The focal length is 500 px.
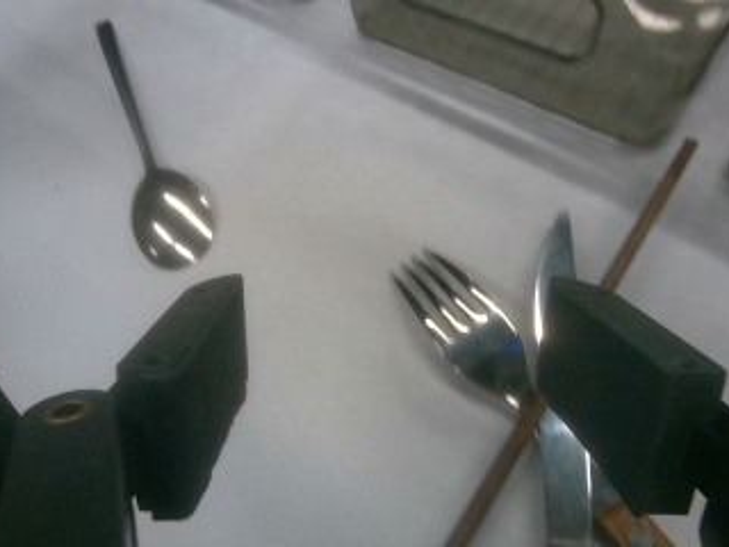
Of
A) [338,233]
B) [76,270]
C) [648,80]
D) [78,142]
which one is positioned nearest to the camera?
[648,80]

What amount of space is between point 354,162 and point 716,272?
142 millimetres

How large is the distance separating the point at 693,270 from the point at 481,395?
0.279 feet

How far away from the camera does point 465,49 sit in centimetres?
20.5

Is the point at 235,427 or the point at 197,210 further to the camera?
the point at 197,210

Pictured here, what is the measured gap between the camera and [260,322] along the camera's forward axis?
19.9 cm

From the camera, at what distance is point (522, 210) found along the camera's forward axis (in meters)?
0.195

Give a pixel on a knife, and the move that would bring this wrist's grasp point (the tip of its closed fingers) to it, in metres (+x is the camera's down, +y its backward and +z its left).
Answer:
[557,260], offset (-0.011, -0.060, -0.061)

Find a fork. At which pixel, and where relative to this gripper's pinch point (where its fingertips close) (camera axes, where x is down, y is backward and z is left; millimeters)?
(463, 320), offset (9, -58, -29)

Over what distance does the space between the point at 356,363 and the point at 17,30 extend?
31.2 centimetres

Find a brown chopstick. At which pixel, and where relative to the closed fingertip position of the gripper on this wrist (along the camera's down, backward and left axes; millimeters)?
(652, 210), offset (-30, -71, -100)

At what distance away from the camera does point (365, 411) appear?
178 millimetres

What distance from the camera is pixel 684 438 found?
0.227ft

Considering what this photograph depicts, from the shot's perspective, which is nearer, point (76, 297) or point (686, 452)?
point (686, 452)

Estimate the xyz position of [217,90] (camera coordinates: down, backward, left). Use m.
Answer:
(-0.094, -0.252, 0.076)

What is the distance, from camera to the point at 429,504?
16.3cm

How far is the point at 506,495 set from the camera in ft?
0.524

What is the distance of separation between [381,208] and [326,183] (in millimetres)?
28

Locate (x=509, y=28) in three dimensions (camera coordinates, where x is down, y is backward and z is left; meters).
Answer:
(-0.090, -0.182, -0.053)

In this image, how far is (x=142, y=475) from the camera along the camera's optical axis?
0.222 ft
